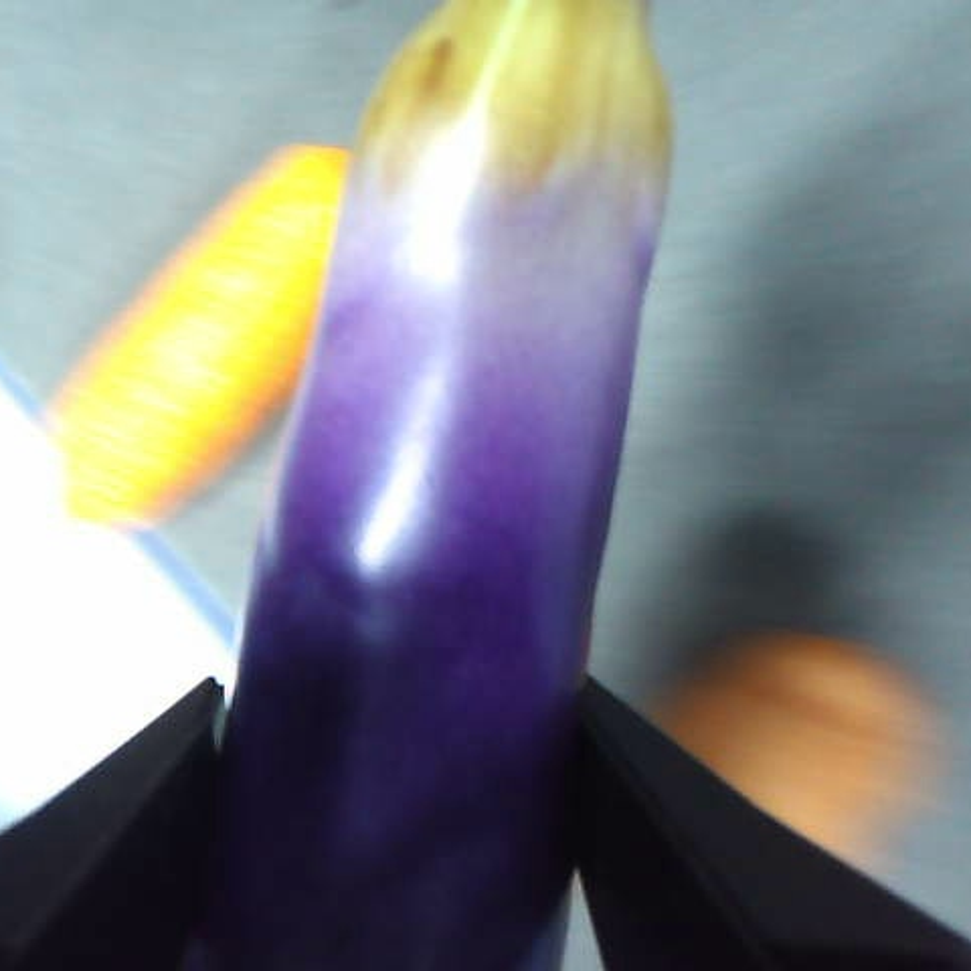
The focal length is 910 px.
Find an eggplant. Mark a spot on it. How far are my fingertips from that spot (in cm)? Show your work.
Where the fingertips would meet: pixel (393, 701), depth ≈ 12.3 cm
Eggplant: pixel (439, 609), depth ≈ 8.0 cm
Forward = object depth - fingertip depth = 8.0 - 12.3 = -4.3 cm
Right of the fingertips ≈ 0.4 cm
Down from the fingertips ≈ -1.8 cm
Total distance = sqrt(forward^2 + right^2 + down^2) = sqrt((-4.3)^2 + 0.4^2 + (-1.8)^2) = 4.7 cm
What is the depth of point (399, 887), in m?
0.080
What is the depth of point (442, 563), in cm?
8.1
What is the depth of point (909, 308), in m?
0.261
